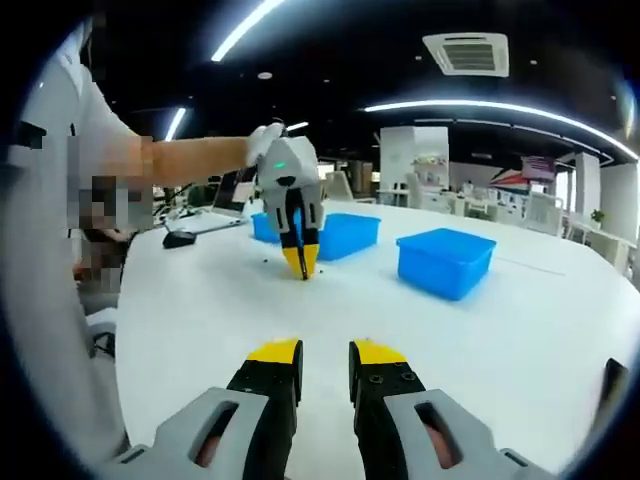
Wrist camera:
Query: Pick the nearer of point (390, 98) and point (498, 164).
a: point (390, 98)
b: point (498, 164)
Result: a
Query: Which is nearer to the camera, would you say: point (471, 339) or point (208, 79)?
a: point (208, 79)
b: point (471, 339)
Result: b
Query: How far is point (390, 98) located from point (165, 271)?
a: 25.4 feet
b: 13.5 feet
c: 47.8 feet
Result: b
